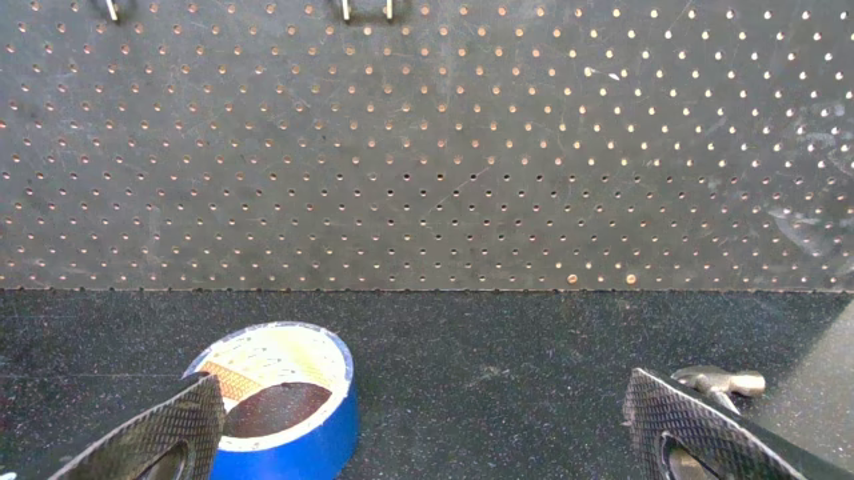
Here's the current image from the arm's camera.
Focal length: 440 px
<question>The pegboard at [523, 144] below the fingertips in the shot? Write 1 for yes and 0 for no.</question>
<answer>0</answer>
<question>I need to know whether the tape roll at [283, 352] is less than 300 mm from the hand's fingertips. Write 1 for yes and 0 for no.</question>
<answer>1</answer>
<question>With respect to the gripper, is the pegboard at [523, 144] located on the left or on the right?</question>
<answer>Right</answer>
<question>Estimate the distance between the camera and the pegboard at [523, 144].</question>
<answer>About 326 mm</answer>
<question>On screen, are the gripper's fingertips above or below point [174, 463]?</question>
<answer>Above</answer>
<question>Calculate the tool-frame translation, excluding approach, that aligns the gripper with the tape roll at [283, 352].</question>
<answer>93 mm to the left, 119 mm down</answer>
